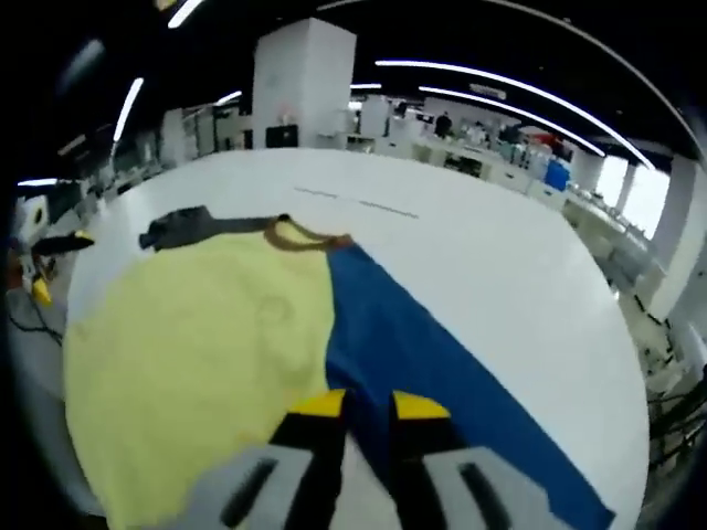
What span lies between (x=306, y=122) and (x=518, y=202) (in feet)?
8.493

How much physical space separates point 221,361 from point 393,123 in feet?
8.113

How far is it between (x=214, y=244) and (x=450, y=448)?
0.345 metres

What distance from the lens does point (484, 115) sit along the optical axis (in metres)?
3.927

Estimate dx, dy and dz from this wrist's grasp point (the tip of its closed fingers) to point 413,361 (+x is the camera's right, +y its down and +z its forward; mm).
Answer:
(26, 3, 38)

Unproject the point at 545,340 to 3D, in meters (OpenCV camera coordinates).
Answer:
(0.186, 0.058, 0.180)

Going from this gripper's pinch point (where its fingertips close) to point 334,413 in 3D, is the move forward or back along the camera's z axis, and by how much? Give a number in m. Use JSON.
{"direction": "back", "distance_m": 0.041}

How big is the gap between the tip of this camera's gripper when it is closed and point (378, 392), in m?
0.024

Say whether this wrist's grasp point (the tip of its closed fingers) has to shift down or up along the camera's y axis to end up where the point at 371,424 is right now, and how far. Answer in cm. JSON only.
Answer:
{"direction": "down", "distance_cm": 3.1}

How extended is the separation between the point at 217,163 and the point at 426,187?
41.46 inches

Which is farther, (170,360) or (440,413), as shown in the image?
(170,360)

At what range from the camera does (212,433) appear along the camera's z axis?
106mm

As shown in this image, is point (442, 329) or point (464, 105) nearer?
point (442, 329)

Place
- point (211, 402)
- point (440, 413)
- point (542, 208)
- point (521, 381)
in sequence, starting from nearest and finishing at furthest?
point (440, 413) < point (211, 402) < point (521, 381) < point (542, 208)

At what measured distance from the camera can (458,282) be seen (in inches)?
9.79

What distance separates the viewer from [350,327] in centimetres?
18.4

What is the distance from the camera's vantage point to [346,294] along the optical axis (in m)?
0.215

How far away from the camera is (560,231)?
428 millimetres

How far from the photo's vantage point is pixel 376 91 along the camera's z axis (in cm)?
425.1

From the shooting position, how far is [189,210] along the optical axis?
13.18 inches

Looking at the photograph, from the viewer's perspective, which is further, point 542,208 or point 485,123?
point 485,123

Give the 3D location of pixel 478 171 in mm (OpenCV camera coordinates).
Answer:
(2269, -2218, 3783)

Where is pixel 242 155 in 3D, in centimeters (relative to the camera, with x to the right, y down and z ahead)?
(-68.4, -73.1, 103.6)

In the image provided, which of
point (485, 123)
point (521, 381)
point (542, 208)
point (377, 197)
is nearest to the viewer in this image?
point (521, 381)

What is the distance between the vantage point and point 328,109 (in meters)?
2.363

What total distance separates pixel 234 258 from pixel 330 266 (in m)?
0.124

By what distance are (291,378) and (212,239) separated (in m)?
0.268
